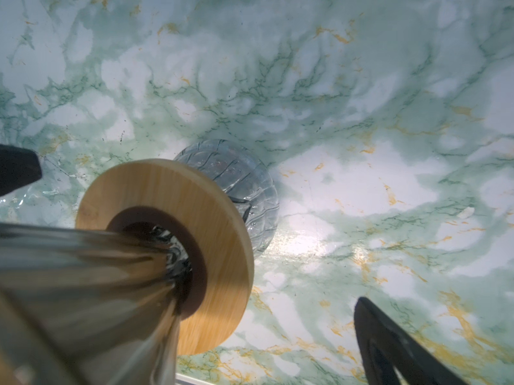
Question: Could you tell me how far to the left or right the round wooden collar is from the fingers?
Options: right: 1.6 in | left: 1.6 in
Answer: left: 1.6 in

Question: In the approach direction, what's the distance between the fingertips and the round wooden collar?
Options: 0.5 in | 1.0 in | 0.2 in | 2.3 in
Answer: 1.0 in

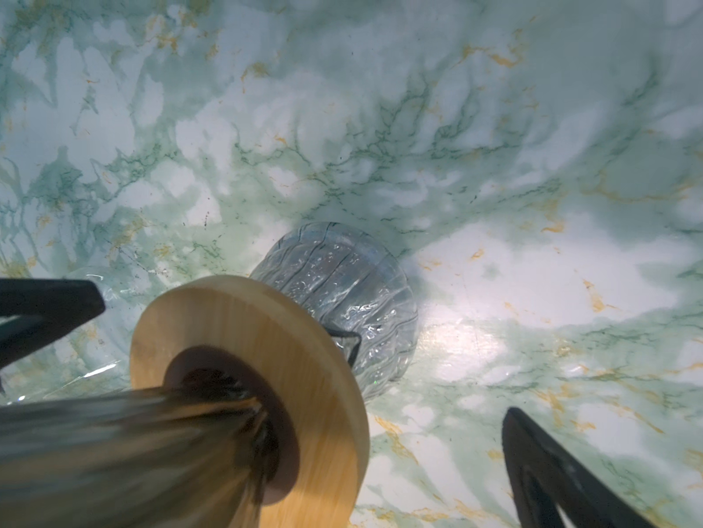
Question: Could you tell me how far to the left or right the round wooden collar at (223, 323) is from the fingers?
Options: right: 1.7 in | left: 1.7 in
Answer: left: 1.7 in

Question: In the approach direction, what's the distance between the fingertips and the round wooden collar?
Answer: 0.5 in

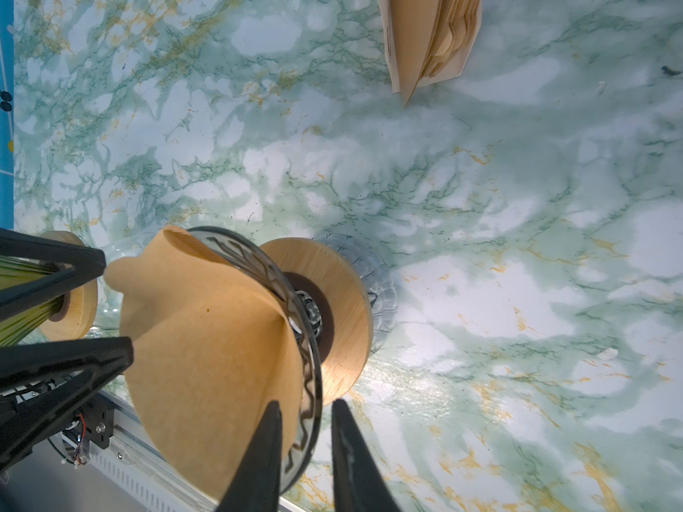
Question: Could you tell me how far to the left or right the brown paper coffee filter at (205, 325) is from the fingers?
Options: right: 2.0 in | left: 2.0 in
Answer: left: 2.0 in

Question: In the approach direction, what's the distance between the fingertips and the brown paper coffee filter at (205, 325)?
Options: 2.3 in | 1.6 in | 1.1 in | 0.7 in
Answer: 2.3 in

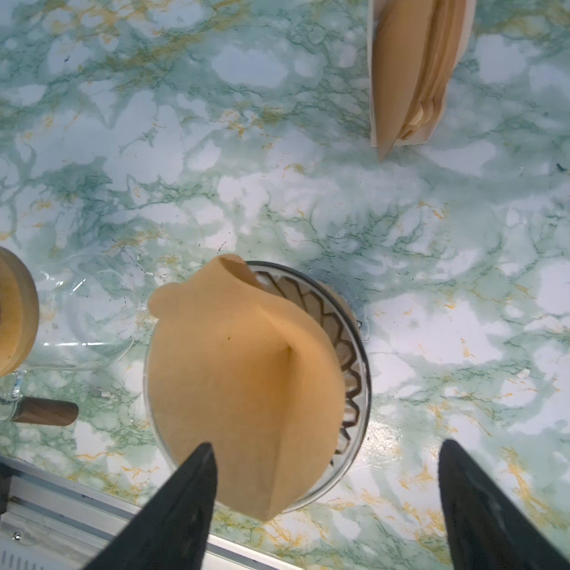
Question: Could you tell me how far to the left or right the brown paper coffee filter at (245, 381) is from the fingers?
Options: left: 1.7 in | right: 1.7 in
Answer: left: 1.7 in

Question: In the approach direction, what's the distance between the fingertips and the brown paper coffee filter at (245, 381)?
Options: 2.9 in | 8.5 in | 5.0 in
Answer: 2.9 in

